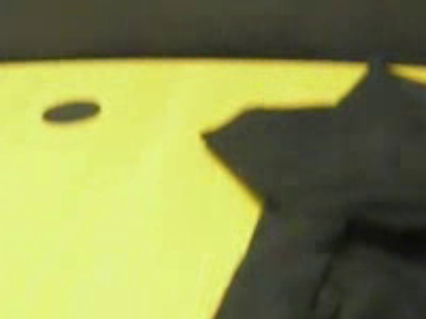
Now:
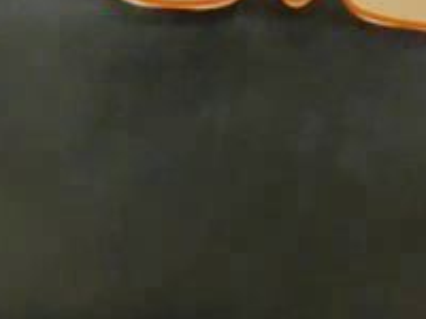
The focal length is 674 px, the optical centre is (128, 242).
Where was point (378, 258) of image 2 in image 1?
out of view
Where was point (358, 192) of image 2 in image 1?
out of view
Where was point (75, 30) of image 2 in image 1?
out of view
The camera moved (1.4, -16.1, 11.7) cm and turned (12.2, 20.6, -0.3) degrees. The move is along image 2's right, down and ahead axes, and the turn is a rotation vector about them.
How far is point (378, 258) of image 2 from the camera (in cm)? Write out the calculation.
Match in image 1: out of view, so can't triangulate
Estimated depth ≈ 63.7 cm
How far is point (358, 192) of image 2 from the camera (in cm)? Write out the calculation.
Match in image 1: out of view, so can't triangulate
Estimated depth ≈ 61.0 cm
